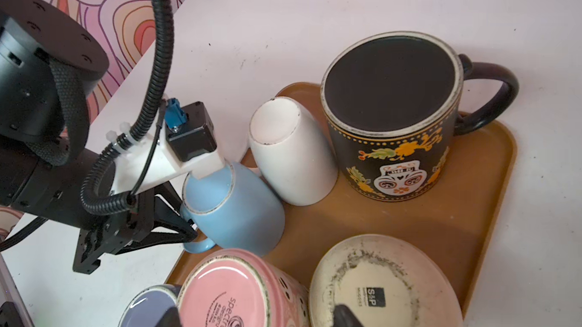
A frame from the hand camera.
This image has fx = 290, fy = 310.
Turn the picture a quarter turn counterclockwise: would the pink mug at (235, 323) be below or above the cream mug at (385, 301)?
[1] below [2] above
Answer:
[1]
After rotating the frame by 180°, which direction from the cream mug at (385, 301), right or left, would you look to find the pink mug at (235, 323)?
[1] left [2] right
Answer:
[2]
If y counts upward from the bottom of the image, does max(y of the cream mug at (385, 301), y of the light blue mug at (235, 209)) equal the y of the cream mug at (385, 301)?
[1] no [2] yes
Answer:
[1]
